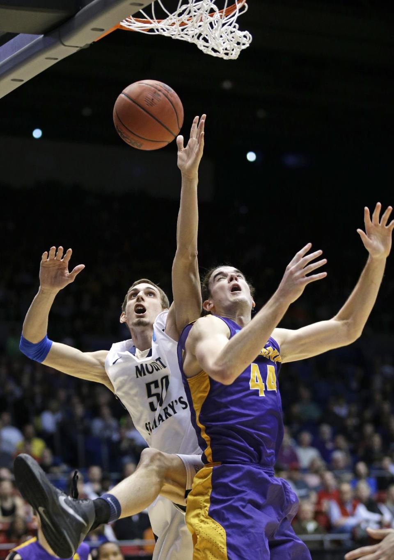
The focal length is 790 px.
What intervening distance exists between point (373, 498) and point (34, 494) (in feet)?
23.6

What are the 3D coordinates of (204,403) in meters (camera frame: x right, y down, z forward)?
(0.03, 0.54, 3.47)

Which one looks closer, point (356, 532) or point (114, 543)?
point (114, 543)

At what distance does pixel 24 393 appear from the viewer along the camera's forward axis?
35.2 feet

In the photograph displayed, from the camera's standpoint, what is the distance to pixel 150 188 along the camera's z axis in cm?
1612

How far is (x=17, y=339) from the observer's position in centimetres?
1204

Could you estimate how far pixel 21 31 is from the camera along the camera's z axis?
124 inches

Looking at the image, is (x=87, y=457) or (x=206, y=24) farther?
(x=87, y=457)

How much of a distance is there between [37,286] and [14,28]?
10.8 meters

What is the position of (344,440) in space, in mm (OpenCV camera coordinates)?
(2171, 2354, 11617)

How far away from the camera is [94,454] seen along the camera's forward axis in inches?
390

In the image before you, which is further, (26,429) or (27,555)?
(26,429)

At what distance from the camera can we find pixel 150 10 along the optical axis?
319 inches

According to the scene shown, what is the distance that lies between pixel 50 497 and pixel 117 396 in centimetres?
146

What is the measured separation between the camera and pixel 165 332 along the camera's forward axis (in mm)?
4059

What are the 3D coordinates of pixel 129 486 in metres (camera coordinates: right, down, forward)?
(-0.29, 0.88, 3.37)

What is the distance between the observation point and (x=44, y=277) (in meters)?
4.28

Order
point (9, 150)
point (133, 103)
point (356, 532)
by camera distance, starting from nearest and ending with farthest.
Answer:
1. point (133, 103)
2. point (356, 532)
3. point (9, 150)

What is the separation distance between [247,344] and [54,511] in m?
0.96

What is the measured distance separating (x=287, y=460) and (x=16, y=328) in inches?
186

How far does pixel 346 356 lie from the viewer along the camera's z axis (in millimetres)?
14695

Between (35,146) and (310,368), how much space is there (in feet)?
22.0

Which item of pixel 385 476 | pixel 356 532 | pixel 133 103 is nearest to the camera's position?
pixel 133 103
